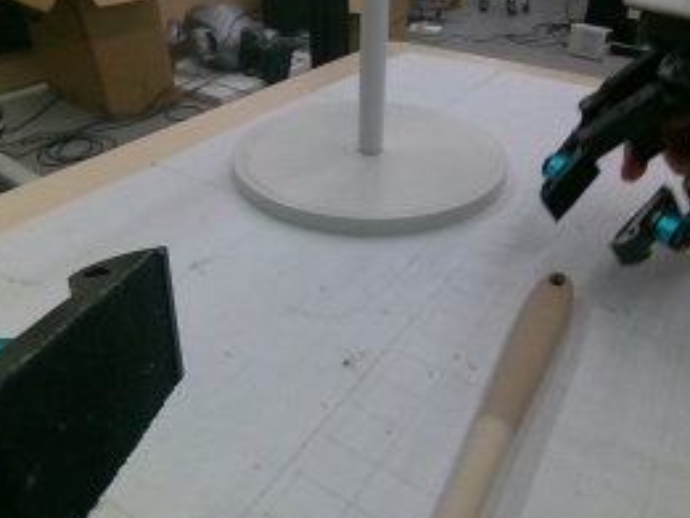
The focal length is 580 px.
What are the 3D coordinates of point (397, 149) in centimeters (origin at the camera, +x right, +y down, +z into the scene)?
(4.2, -8.6, 44.6)

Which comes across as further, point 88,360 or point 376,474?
point 376,474

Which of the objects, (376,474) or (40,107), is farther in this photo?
(40,107)

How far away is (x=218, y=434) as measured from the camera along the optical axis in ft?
0.804

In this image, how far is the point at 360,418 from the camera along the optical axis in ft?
0.817

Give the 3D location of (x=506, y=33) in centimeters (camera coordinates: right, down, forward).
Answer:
(90.2, -126.1, 309.0)

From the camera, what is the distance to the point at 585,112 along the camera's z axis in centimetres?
31.5

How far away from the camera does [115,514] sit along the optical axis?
217 millimetres

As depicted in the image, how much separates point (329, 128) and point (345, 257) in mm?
171

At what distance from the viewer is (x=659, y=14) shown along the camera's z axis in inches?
10.11

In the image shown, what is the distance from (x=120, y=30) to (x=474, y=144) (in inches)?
76.72

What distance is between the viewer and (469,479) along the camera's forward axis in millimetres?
218

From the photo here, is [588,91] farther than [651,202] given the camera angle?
Yes

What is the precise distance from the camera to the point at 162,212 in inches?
15.42

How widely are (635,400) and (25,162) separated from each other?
2.032 m

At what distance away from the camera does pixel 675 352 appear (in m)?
0.274

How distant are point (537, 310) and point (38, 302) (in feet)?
0.853

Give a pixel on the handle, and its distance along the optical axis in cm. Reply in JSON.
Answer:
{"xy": [508, 387], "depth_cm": 24.0}
